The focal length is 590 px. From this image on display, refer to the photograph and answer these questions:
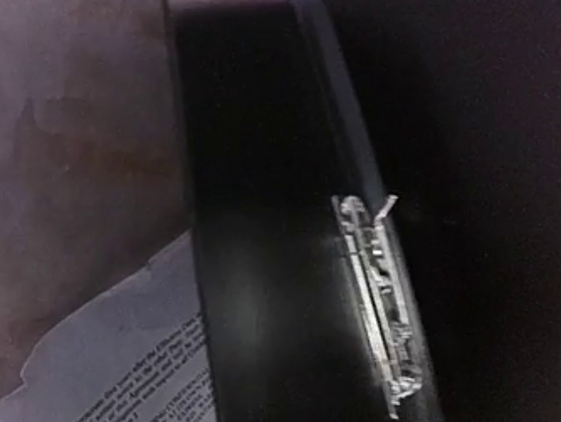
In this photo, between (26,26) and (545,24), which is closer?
(26,26)

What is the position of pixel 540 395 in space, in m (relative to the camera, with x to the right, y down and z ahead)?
(0.115, 0.082, 0.238)

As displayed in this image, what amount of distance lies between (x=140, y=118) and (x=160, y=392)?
0.341 feet

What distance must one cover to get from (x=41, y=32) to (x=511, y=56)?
0.17m

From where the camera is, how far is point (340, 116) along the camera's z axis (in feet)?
0.83

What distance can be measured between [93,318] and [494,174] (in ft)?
0.54

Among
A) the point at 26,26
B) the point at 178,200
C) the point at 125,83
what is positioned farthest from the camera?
the point at 178,200

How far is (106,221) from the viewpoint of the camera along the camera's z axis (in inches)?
7.52

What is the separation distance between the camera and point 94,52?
0.594 feet

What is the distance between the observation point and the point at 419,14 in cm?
23.5

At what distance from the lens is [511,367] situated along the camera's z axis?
0.24m

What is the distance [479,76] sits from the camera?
22.8cm

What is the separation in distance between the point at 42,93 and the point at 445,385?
0.21 m

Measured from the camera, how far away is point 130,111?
19.8 cm

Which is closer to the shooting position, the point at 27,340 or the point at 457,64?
the point at 27,340

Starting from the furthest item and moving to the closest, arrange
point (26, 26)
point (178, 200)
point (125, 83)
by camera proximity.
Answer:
point (178, 200), point (125, 83), point (26, 26)

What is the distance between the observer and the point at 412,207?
9.89 inches

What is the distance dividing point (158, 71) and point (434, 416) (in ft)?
0.64

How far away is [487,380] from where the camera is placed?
0.25m

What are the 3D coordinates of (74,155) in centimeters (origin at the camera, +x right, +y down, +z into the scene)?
(-6.4, -1.7, 17.8)

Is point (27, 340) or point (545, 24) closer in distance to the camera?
point (27, 340)

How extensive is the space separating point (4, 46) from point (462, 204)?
184 mm

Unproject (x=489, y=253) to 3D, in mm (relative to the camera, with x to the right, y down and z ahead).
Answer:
(88, 18, 239)
